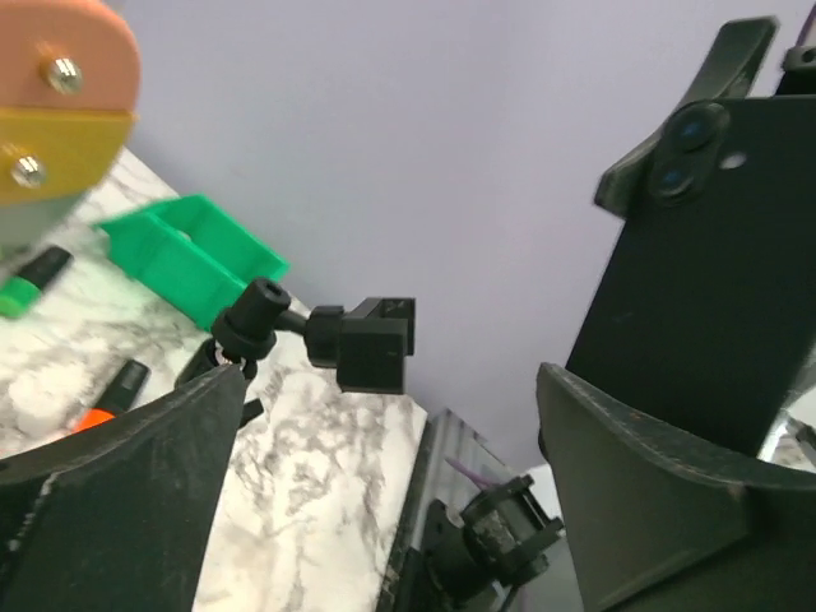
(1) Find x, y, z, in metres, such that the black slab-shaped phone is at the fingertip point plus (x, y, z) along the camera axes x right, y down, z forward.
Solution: (0.101, -0.011, 0.014)
